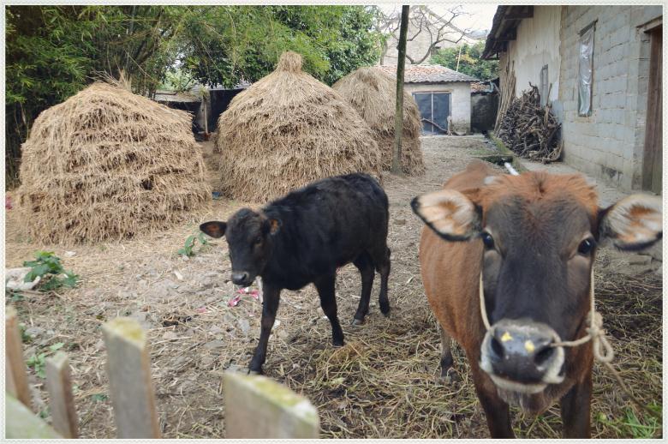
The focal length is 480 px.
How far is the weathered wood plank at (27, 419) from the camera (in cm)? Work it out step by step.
Edge pixels: (5, 437), (62, 437)
True span ≈ 14.6 cm
Apparent span = 62 − 5 = 57 px
Depth = focal length × true span / apparent span = 480 × 14.6 / 57 = 122.9 cm
